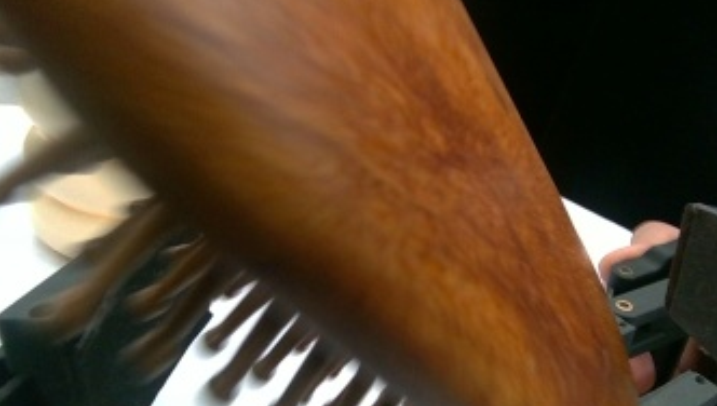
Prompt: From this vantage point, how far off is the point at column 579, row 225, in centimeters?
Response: 46.3

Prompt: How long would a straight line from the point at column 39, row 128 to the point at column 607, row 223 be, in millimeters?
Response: 491

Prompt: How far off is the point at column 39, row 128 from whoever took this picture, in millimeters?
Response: 228

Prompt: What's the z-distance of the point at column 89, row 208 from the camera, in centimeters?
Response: 23.8

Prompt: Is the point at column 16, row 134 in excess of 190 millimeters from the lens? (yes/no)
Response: Yes

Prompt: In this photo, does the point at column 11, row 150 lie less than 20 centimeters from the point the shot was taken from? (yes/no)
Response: No

